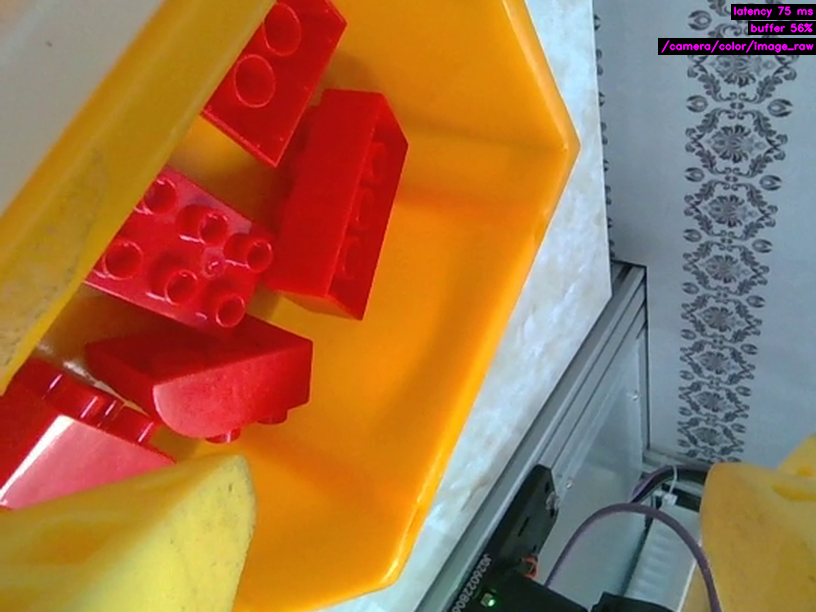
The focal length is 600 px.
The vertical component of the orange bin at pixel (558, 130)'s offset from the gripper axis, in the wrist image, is 3.2 centimetres up.
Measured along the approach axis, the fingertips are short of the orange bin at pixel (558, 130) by 10.6 centimetres.
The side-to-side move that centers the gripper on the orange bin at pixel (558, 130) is 2.3 centimetres right.
